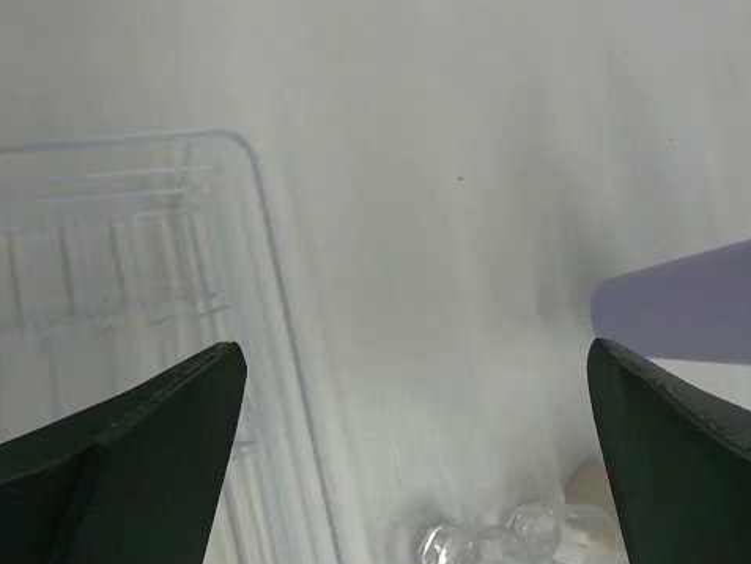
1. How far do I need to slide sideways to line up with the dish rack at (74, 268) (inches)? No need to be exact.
left by 9 in
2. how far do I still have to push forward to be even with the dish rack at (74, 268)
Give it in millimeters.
approx. 180 mm
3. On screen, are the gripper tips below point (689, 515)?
no
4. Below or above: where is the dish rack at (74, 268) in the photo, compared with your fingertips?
above
